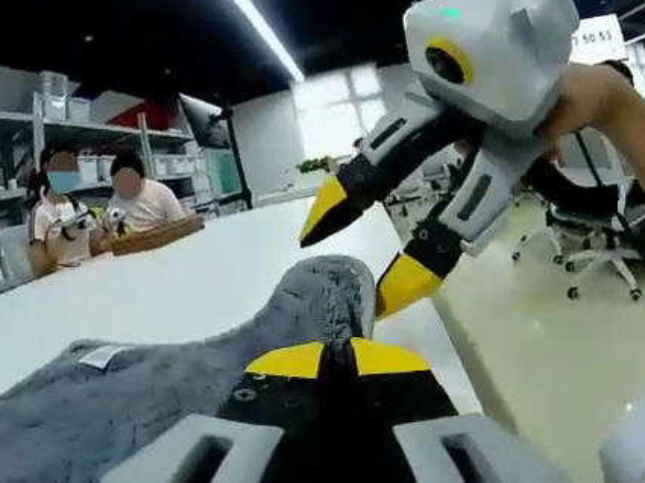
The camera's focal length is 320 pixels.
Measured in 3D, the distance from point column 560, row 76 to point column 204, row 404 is 9.5 in.
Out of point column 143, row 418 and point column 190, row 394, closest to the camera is point column 143, row 418.
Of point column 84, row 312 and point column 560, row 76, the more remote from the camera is point column 84, row 312.
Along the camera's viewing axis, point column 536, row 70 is 3.8 in out.
